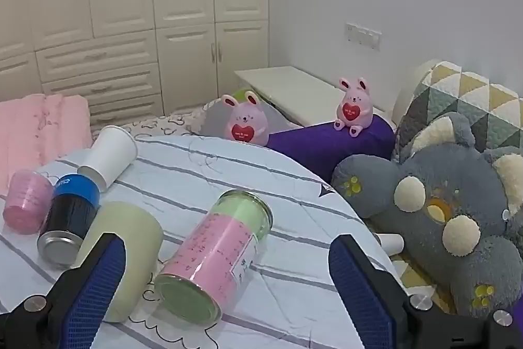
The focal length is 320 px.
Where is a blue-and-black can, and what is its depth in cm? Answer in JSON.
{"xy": [76, 197], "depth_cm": 34.8}
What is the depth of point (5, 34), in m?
1.53
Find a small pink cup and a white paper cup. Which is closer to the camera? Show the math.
Small pink cup: pixel (27, 202), depth ≈ 35.2 cm
White paper cup: pixel (114, 150), depth ≈ 45.2 cm
Depths: 35.2 < 45.2
Closer to the camera: small pink cup
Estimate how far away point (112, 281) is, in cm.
10.0
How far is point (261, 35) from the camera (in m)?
2.13
